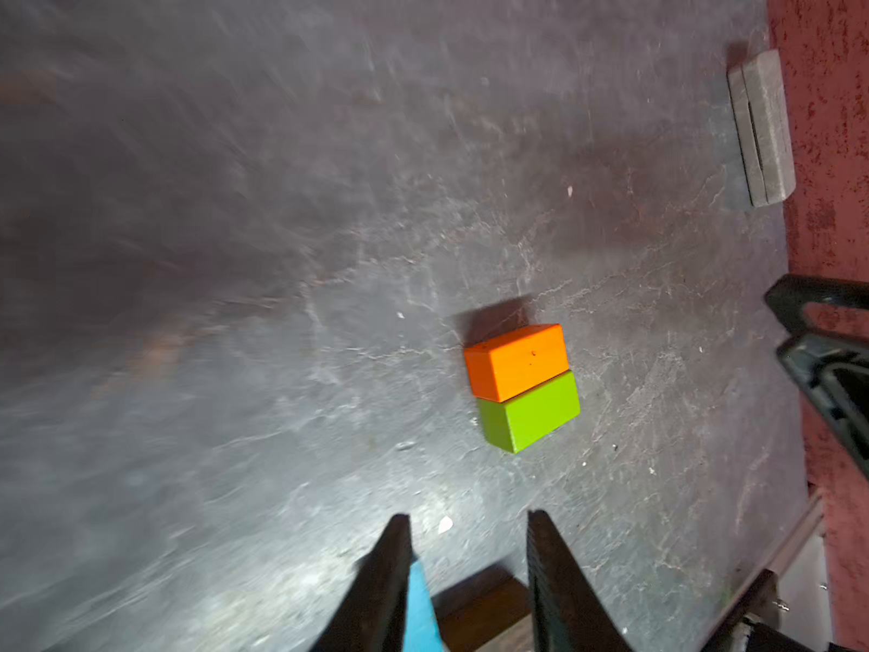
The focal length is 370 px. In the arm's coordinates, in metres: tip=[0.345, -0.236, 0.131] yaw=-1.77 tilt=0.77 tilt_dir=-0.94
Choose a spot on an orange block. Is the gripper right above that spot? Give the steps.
Orange block: pixel (511, 363)
Where the gripper would land: (349, 440)
Offset right in the picture ≈ 0.083 m
Offset up in the picture ≈ 0.037 m
Picture right, in the arm's axes = (cos(yaw), sin(yaw)) = (cos(-1.77), sin(-1.77)) = (-0.198, -0.980)
Picture up, in the arm's axes = (-sin(yaw), cos(yaw)) = (0.980, -0.198)
Move = offset right × picture right + offset up × picture up = 0.083 × (-0.198, -0.980) + 0.037 × (0.980, -0.198) = (0.020, -0.089) m
New position = tip + move = (0.345, -0.236) + (0.020, -0.089) = (0.365, -0.325) m
Length of the move = √(0.020² + (-0.089)²) = 0.091 m
Lined up (within 0.02 m)? 0.091 ≥ 0.02, so no
